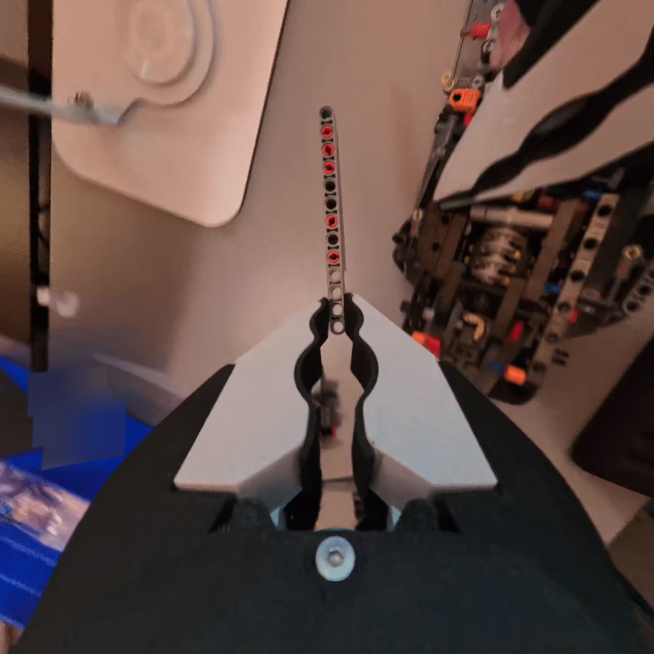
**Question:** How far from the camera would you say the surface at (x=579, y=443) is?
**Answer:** approx. 25.6 cm

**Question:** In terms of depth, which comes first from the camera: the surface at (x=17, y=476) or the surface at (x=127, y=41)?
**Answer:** the surface at (x=127, y=41)

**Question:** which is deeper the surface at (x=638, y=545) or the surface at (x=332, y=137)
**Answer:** the surface at (x=638, y=545)

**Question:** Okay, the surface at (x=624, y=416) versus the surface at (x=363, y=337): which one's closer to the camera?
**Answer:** the surface at (x=363, y=337)

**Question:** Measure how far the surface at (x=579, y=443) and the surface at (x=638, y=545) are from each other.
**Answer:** approx. 130.5 cm

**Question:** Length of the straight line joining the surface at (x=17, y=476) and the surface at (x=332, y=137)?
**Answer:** approx. 50.2 cm

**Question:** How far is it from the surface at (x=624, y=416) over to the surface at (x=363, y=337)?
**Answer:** approx. 25.7 cm

